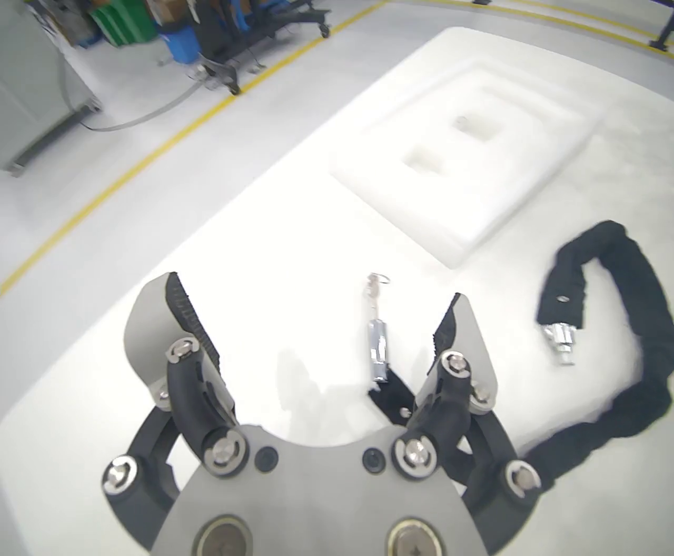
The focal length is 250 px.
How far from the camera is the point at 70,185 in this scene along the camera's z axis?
5.055 ft

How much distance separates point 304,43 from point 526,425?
275.1 cm

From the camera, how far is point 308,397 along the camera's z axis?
0.214 meters

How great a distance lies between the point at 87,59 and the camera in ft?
9.581

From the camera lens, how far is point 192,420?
0.069 metres

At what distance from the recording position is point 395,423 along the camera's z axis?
192 mm

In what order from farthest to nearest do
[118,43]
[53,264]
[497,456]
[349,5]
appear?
[118,43] → [349,5] → [53,264] → [497,456]

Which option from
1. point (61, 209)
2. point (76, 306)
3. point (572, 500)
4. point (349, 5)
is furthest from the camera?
point (349, 5)

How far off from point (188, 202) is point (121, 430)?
1304 mm

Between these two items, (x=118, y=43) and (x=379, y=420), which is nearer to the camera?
(x=379, y=420)

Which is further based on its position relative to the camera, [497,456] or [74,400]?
[74,400]

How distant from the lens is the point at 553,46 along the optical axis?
1486 mm

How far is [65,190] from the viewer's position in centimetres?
152.4

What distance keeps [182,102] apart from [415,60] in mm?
2067

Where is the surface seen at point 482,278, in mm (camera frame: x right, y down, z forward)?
(157, -4, 243)

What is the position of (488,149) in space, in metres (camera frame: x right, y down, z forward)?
(0.188, -0.150, 0.274)

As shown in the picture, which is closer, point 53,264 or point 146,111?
point 53,264

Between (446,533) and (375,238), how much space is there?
25.1cm

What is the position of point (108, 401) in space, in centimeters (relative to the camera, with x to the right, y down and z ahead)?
(-20.7, 11.5, 23.1)

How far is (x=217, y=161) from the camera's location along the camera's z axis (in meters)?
1.405

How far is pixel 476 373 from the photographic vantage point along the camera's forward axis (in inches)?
3.44

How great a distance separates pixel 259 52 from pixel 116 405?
8.961 feet

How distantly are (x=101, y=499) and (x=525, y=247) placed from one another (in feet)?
1.519
